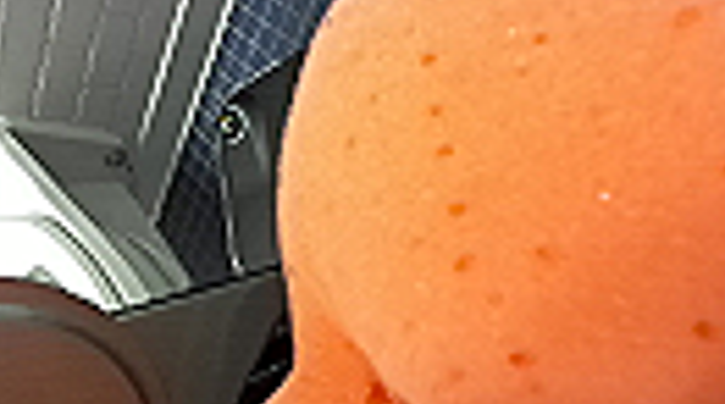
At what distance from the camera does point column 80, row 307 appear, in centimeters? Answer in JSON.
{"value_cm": 17.1}
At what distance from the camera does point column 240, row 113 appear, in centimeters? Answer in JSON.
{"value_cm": 69.8}
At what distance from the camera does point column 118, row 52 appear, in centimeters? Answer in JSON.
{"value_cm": 99.4}
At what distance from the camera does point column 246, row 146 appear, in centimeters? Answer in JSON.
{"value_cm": 69.8}
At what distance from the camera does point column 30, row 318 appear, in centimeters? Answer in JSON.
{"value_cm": 15.6}
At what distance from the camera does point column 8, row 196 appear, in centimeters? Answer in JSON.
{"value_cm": 91.0}
